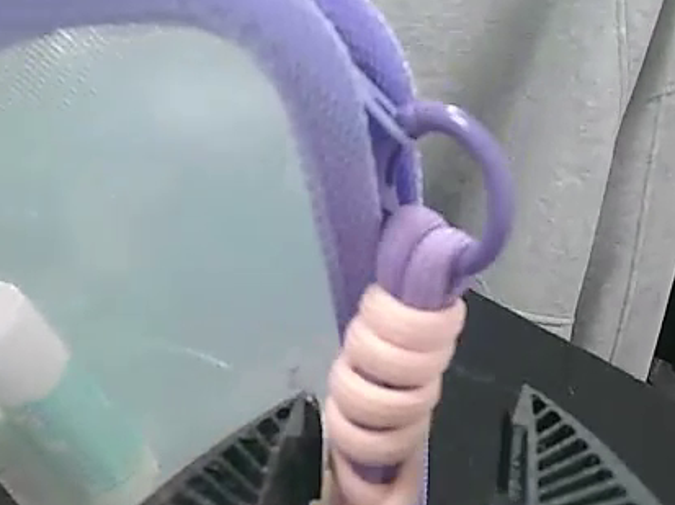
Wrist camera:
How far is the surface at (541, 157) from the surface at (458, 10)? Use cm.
about 11.2 centimetres
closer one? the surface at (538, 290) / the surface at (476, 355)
the surface at (476, 355)
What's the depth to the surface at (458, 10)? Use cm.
about 47.4 centimetres
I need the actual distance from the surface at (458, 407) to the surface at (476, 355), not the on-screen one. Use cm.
about 3.9 centimetres
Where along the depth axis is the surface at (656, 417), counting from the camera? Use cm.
about 35.5 centimetres
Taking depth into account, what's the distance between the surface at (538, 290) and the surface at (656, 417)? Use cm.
about 19.8 centimetres
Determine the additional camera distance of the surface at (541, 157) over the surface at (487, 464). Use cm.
about 18.9 centimetres
